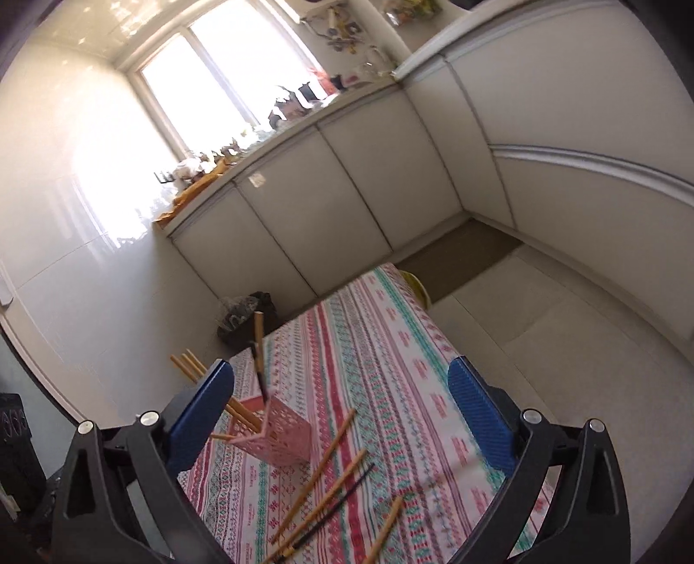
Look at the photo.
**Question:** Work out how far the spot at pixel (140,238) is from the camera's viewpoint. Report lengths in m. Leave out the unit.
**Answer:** 0.824

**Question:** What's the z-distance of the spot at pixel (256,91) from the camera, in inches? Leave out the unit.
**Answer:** 51.7

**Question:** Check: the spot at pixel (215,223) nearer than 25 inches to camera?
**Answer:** No.

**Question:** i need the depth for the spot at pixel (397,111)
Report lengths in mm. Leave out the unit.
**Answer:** 905

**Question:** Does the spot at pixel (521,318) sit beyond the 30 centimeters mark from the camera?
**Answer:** Yes.

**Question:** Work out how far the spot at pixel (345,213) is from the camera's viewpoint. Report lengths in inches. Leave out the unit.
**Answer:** 42.6

